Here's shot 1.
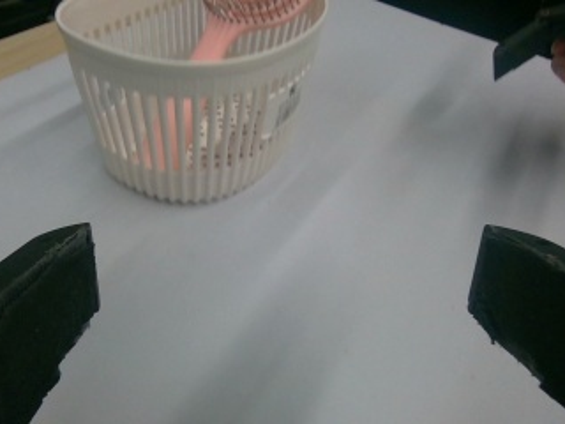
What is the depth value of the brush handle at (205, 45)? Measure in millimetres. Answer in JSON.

{"value_mm": 229}

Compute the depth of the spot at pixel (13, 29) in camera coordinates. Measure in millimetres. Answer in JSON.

{"value_mm": 1489}

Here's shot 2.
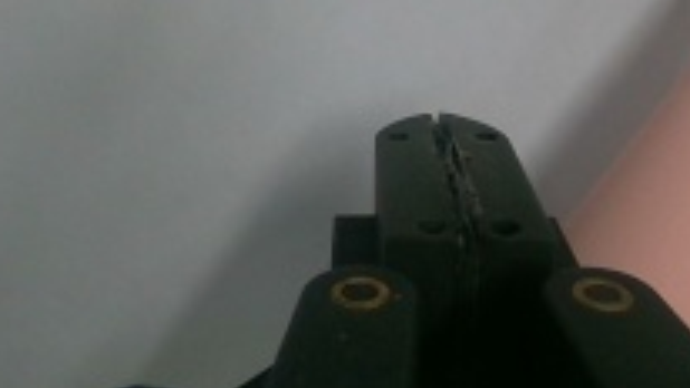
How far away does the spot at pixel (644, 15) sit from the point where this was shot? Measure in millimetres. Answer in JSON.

{"value_mm": 132}

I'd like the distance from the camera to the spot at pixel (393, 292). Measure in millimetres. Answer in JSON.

{"value_mm": 73}

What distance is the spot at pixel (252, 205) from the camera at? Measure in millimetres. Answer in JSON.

{"value_mm": 118}

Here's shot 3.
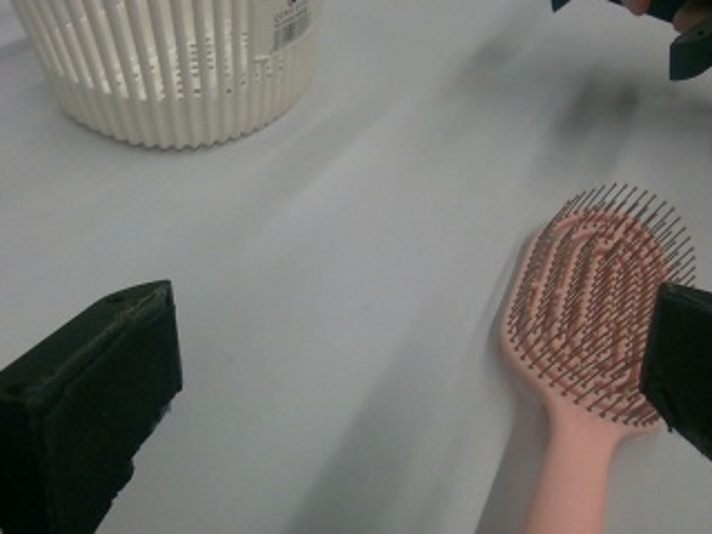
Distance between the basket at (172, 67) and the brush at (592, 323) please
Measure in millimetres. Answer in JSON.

{"value_mm": 211}

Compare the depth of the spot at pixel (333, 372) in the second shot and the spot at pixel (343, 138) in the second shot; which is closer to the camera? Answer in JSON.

{"value": "spot at pixel (333, 372) in the second shot"}

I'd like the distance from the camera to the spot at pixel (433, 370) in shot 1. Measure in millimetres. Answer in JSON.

{"value_mm": 206}

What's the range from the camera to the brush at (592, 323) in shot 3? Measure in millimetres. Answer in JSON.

{"value_mm": 202}

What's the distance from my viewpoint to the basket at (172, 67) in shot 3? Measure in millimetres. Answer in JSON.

{"value_mm": 209}

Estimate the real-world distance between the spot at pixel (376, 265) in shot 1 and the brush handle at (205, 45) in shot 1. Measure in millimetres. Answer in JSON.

{"value_mm": 171}

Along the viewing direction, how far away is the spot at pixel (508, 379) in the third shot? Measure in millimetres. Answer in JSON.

{"value_mm": 196}

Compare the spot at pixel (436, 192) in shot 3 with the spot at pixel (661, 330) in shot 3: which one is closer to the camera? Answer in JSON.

{"value": "spot at pixel (661, 330) in shot 3"}

